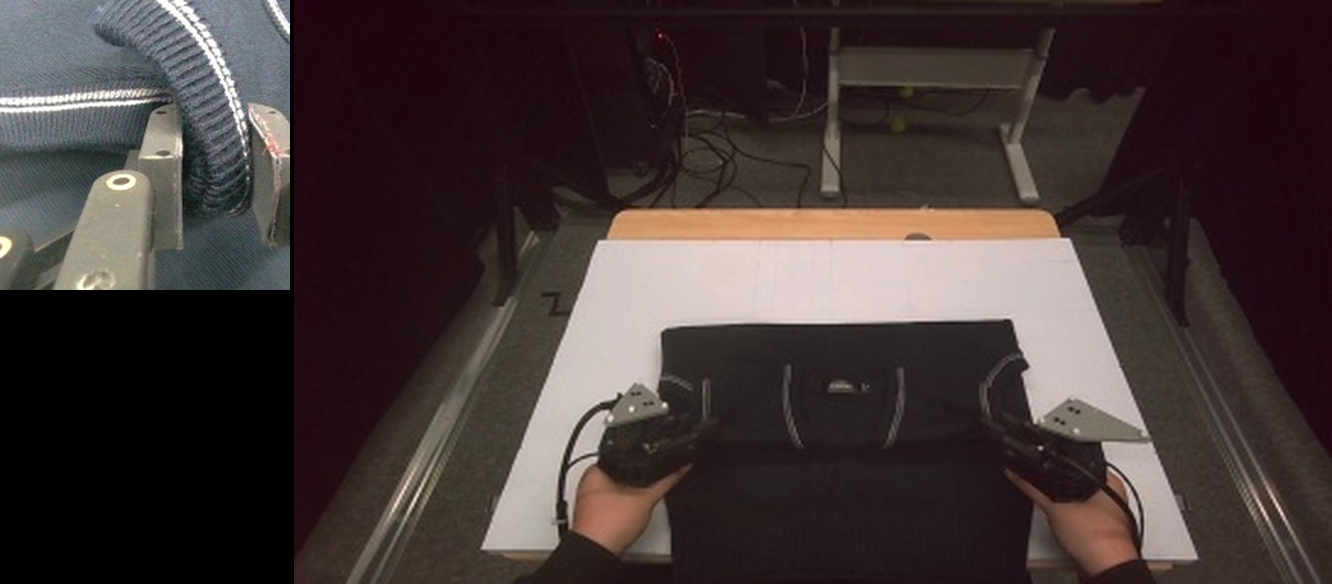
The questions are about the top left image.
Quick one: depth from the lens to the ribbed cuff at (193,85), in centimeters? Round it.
10 cm
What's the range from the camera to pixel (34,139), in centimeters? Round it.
14 cm
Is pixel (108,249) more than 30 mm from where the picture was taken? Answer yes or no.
yes
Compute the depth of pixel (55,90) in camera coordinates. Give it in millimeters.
132 mm
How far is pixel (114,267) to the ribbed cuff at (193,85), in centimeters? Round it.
6 cm
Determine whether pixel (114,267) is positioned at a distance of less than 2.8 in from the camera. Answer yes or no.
yes
